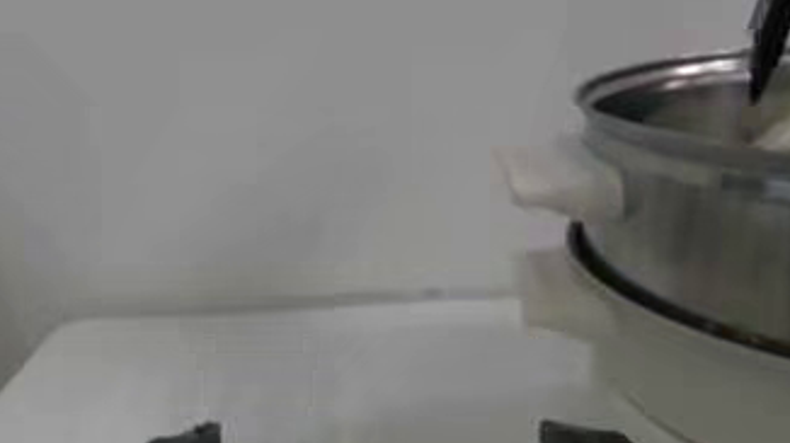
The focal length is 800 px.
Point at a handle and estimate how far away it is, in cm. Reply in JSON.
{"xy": [563, 182], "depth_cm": 33.7}
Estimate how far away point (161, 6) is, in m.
0.638
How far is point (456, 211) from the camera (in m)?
0.686
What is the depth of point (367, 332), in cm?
65.5
